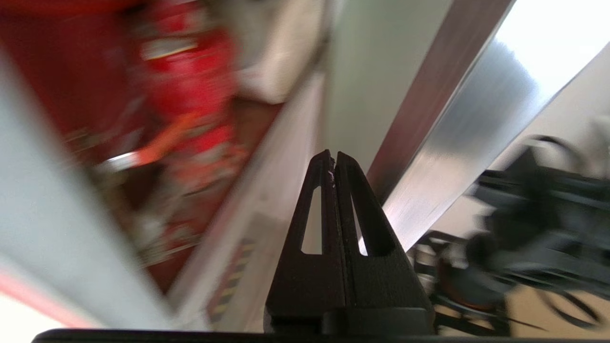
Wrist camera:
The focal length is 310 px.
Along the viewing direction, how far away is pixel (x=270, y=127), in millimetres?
The camera is 536 mm from pixel (x=270, y=127).

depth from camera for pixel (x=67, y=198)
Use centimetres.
Pixel (x=67, y=198) sits about 14.0 cm away.

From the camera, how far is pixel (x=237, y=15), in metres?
Depth: 0.402 m.

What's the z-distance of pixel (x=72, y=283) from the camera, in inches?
Close to 6.3 in.

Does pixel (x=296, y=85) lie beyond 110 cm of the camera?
No

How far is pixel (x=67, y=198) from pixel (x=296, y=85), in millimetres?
Straight line: 528 mm.

